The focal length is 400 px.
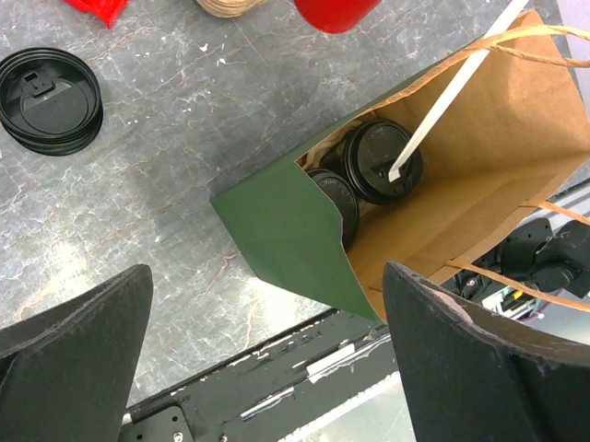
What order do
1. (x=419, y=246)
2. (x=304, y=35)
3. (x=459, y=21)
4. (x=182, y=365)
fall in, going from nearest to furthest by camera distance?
1. (x=419, y=246)
2. (x=182, y=365)
3. (x=304, y=35)
4. (x=459, y=21)

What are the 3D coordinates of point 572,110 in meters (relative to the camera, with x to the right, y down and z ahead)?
(0.196, -0.078, 0.294)

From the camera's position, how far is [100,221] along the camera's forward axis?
1.354ft

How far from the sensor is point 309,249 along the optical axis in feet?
0.887

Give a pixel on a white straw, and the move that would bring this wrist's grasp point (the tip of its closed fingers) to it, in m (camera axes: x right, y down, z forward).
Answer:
(454, 88), offset (0.129, -0.117, 0.153)

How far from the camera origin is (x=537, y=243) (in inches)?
22.18

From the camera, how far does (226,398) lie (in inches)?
18.07

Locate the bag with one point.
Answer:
(265, 276)

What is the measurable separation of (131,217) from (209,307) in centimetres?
13.4

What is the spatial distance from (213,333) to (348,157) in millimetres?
250

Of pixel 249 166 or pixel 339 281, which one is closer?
pixel 339 281

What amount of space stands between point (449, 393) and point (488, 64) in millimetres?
295

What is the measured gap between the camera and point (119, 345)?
112mm

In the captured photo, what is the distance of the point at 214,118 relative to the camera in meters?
0.461

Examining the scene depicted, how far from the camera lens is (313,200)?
0.226 metres

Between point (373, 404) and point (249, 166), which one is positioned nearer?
point (249, 166)

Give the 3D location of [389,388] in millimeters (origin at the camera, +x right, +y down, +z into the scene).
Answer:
(126, 226, 543)

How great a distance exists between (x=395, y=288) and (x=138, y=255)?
0.357m

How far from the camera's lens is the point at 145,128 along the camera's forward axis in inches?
16.98
